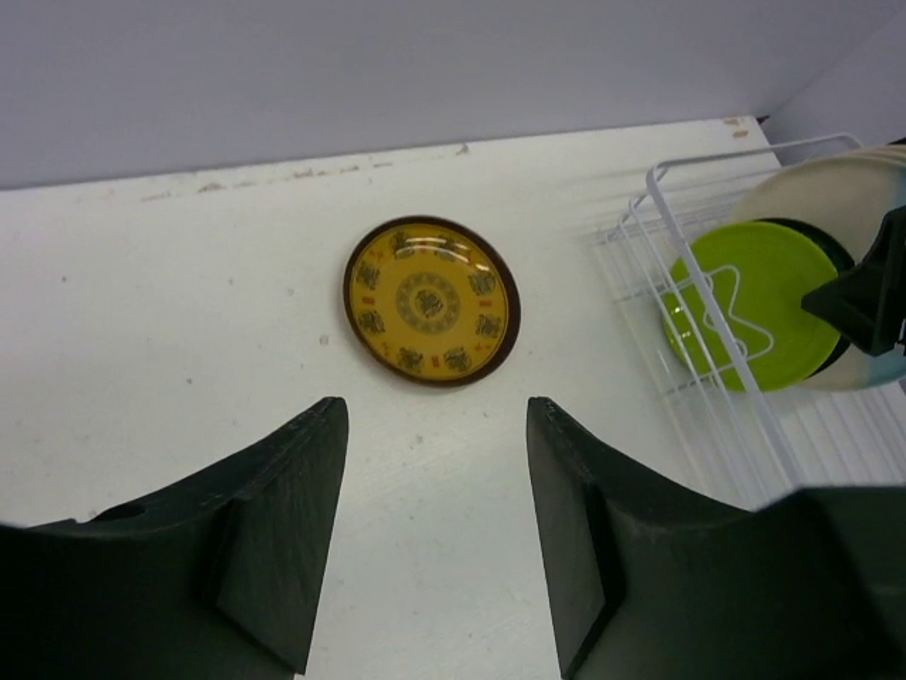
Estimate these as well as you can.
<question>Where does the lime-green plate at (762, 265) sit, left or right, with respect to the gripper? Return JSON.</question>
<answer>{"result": "right"}</answer>
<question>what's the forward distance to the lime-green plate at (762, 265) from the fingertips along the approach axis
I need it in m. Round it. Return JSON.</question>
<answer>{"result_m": 0.27}</answer>
